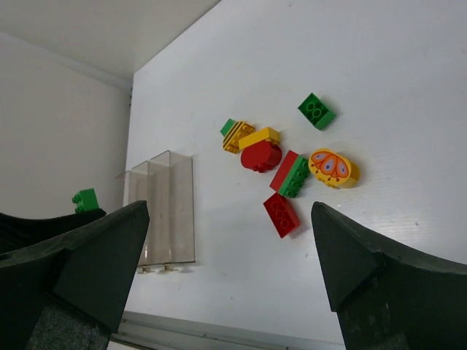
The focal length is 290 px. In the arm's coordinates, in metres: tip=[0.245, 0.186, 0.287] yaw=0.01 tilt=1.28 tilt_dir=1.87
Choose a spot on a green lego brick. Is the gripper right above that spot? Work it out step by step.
Green lego brick: pixel (315, 111)
Where the gripper would land: (394, 237)
Offset right in the image ≈ -0.074 m
Offset up in the image ≈ 0.183 m
Image right, in the arm's axes = (cos(yaw), sin(yaw)) = (cos(0.01), sin(0.01)) = (1.000, 0.010)
Image up, in the arm's axes = (-sin(yaw), cos(yaw)) = (-0.010, 1.000)
Move = offset right * image right + offset up * image up = -0.074 * (1.000, 0.010) + 0.183 * (-0.010, 1.000) = (-0.076, 0.182) m
New position = tip + move = (0.245, 0.186) + (-0.076, 0.182) = (0.169, 0.368) m
Length of the move = sqrt((-0.076)^2 + 0.182^2) = 0.197 m
Lined up (within 0.02 m)? 0.197 >= 0.02, so no
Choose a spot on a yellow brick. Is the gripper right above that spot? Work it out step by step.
Yellow brick: pixel (268, 134)
Where the gripper would land: (394, 237)
Offset right in the image ≈ -0.152 m
Offset up in the image ≈ 0.165 m
Image right, in the arm's axes = (cos(yaw), sin(yaw)) = (cos(0.01), sin(0.01)) = (1.000, 0.010)
Image up, in the arm's axes = (-sin(yaw), cos(yaw)) = (-0.010, 1.000)
Move = offset right * image right + offset up * image up = -0.152 * (1.000, 0.010) + 0.165 * (-0.010, 1.000) = (-0.154, 0.163) m
New position = tip + move = (0.245, 0.186) + (-0.154, 0.163) = (0.091, 0.349) m
Length of the move = sqrt((-0.154)^2 + 0.163^2) = 0.224 m
Lined up (within 0.02 m)? 0.224 >= 0.02, so no
